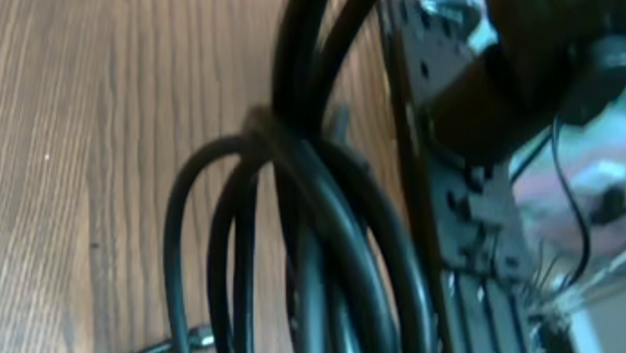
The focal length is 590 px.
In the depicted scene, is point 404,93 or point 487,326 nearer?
point 487,326

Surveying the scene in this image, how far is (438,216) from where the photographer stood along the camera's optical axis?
365mm

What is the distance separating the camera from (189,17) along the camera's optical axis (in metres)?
0.399

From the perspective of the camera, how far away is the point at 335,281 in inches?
3.42

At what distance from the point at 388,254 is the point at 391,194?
31.0 centimetres

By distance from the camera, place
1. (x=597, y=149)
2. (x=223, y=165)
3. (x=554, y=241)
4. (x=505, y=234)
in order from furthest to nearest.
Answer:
(x=554, y=241), (x=597, y=149), (x=505, y=234), (x=223, y=165)

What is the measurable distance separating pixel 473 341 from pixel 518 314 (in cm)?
4.5

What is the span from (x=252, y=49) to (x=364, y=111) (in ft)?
0.294

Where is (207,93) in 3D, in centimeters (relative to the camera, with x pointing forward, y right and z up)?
(36.9, -6.7, 5.2)

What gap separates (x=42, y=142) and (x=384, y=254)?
0.852ft

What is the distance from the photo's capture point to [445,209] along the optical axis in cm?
37.1

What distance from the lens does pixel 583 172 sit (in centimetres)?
152.1

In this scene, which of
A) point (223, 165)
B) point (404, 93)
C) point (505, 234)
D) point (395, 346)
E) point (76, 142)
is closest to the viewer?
point (395, 346)

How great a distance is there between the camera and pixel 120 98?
1.103ft

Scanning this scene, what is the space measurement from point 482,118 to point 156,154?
194 mm

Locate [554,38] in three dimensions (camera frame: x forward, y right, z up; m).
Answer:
(0.313, 0.116, 0.066)

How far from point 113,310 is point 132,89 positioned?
0.139 metres

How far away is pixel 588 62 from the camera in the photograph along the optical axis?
12.20 inches

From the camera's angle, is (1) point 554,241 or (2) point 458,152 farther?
(1) point 554,241

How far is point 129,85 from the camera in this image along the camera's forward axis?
1.129 feet

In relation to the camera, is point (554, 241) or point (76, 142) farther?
point (554, 241)

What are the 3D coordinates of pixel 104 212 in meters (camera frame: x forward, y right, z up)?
(0.292, -0.108, -0.018)

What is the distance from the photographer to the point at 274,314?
307mm
